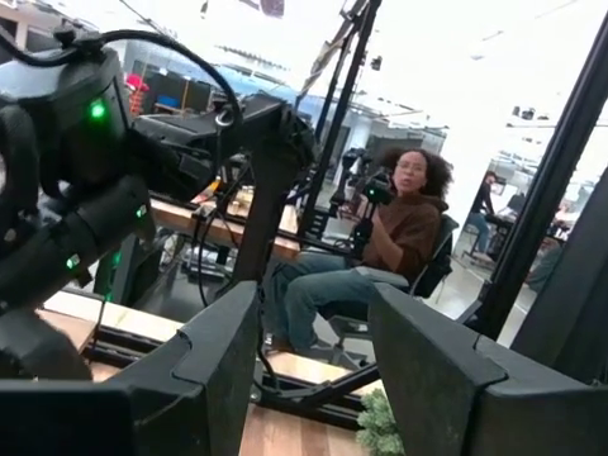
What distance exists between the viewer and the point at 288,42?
4.758 m

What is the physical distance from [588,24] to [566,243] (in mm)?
2100

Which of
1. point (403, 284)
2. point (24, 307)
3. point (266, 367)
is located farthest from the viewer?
point (403, 284)

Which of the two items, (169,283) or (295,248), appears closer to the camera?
(295,248)

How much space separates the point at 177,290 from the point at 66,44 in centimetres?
244.3

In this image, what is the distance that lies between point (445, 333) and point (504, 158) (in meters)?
5.443

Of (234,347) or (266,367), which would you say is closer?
(234,347)

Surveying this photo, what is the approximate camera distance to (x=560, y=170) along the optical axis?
572 mm

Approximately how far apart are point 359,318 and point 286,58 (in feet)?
12.381

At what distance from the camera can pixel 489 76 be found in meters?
4.654

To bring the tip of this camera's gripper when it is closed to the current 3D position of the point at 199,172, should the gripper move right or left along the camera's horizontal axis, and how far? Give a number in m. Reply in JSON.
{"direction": "left", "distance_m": 0.079}

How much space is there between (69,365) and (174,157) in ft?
0.474

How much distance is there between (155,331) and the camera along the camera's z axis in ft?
2.407

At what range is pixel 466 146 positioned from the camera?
192.93 inches

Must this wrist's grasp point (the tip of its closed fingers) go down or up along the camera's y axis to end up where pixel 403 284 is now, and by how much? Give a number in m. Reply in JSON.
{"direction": "down", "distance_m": 0.240}

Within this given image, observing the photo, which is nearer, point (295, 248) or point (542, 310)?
point (295, 248)

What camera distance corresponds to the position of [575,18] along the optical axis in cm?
379.8

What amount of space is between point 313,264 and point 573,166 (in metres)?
1.500

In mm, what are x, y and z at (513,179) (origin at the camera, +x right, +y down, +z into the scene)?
(2483, -579, 4982)

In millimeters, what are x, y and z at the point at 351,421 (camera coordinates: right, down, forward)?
(75, 308, 654)

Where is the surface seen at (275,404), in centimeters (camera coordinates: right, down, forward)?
(-4.6, 27.9, 64.3)

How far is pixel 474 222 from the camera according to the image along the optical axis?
17.213 ft

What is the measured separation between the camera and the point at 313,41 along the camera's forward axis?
15.436 feet

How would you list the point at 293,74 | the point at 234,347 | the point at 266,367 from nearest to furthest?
the point at 234,347 → the point at 266,367 → the point at 293,74

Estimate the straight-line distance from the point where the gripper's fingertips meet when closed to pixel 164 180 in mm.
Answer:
207

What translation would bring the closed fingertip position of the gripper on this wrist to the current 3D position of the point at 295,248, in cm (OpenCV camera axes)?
(-4.1, 6.6, 158.8)

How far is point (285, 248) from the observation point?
167.2 cm
